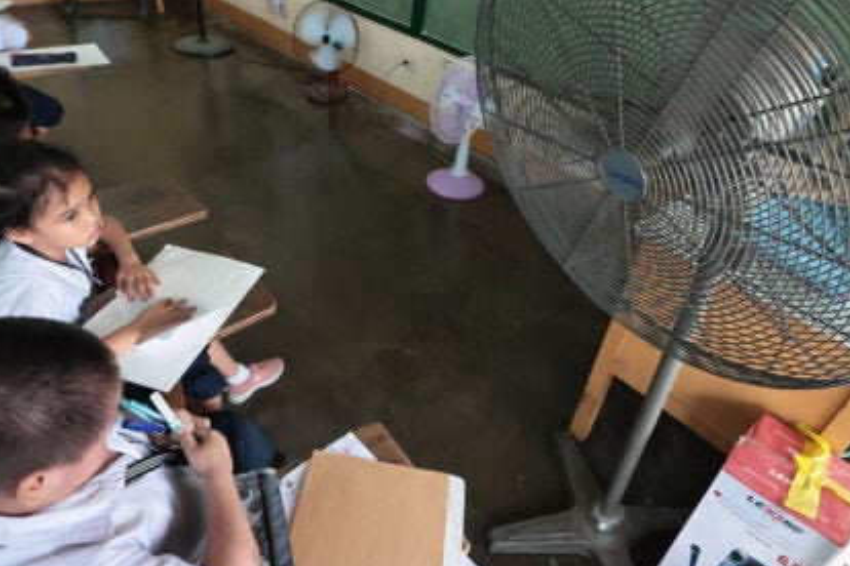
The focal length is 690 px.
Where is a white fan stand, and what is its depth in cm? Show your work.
Location: (456, 130)
Endpoints: (454, 199), (458, 58)
Apparent span = sqrt((458 - 454)**2 + (199 - 58)**2) = 141 px
Actual span ~ 50.4 cm
Depth = focal length * actual span / apparent span = 690 * 50.4 / 141 = 246.6 cm
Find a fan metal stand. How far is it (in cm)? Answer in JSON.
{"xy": [604, 517], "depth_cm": 142.2}
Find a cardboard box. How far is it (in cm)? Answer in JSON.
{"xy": [752, 542], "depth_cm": 119.9}
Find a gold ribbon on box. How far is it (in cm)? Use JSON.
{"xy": [820, 480], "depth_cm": 116.9}
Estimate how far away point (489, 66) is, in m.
0.906
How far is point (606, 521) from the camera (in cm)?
142.5
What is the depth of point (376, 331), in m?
1.954
